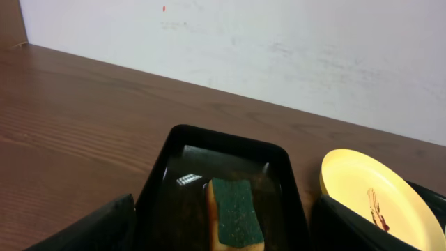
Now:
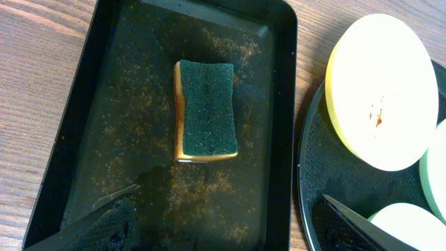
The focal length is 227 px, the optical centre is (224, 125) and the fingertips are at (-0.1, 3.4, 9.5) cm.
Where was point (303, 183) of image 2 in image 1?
out of view
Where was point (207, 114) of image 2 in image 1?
[235, 214]
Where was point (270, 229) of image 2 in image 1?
out of view
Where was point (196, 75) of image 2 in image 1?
[224, 188]
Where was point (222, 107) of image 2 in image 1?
[246, 208]
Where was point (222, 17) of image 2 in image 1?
[237, 159]
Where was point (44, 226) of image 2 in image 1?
out of view
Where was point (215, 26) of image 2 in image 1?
[233, 164]
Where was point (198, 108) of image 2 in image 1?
[227, 209]
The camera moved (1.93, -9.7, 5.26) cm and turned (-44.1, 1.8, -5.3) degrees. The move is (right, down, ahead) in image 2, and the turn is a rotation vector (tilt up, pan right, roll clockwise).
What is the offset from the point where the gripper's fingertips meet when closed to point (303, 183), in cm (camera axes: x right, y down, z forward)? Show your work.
Same point in image 1: out of view, so can't triangulate
Depth by eye ~ 23.2 cm
Right of the camera = (x - centre x) * depth / focal length = (303 - 224) * 23.2 / 227 = 8.1 cm
Down from the camera = (y - centre y) * depth / focal length = (183 - 125) * 23.2 / 227 = 5.9 cm
Offset = (right, down, depth) - fingertips = (8.1, 5.9, 23.2) - (-0.1, 3.4, 9.5) = (8.2, 2.5, 13.7) cm
Between the fingers? no
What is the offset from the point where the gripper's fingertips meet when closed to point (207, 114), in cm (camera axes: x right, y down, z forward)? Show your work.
Same point in image 1: (235, 214)
Lens distortion: small
With the camera's turn undone = (235, 214) rotated by (44.1, -1.8, 5.3) degrees = (228, 31)
Shift in y = 31 - 114 = -83 px
Pixels from centre = 31 - 125 = -94 px
Depth = (focal length * move down - pixels from centre * move ahead) / shift = (227 * (-9.7) - (-94) * 5.26) / (-83) = (-2201.9 - (-494.44)) / (-83) = -1707.46 / (-83) = 20.6 cm
Right of the camera = (x - centre x) * depth / focal length = (207 - 224) * 20.6 / 227 = -1.5 cm
Down from the camera = (y - centre y) * depth / focal length = (114 - 125) * 20.6 / 227 = -1.0 cm
Offset = (right, down, depth) - fingertips = (-1.5, -1.0, 20.6) - (-0.1, 3.4, 9.5) = (-1.4, -4.4, 11.1) cm
Between the fingers? no
